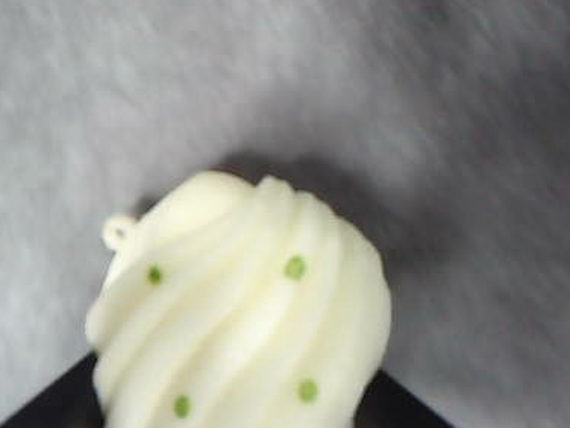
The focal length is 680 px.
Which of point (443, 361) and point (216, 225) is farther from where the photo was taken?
point (443, 361)

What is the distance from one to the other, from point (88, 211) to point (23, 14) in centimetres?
3.7

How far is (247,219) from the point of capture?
0.098 m

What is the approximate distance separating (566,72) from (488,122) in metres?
0.014

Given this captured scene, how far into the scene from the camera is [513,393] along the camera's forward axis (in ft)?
0.424

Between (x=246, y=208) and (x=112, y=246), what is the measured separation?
34 millimetres

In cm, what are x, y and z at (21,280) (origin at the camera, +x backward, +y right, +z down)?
(-12.9, -5.1, 1.3)

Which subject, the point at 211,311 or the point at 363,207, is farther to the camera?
the point at 363,207

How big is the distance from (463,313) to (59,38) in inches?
3.41

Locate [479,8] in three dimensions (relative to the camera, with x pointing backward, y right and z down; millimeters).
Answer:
(-113, 31, -33)

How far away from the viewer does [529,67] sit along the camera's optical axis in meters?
0.115

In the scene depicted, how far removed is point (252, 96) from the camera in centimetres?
11.8

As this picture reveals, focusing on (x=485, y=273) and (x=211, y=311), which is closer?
(x=211, y=311)

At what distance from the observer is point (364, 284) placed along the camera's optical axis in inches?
3.93

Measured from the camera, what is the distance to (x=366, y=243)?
0.347 feet

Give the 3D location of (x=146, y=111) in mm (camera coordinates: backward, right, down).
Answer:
(-120, -25, -18)

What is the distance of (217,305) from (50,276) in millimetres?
49

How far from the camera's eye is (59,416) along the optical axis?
9.1cm

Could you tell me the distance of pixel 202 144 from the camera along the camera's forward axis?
0.396ft

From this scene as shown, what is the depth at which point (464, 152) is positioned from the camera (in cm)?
11.9

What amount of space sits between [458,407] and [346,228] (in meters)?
0.048
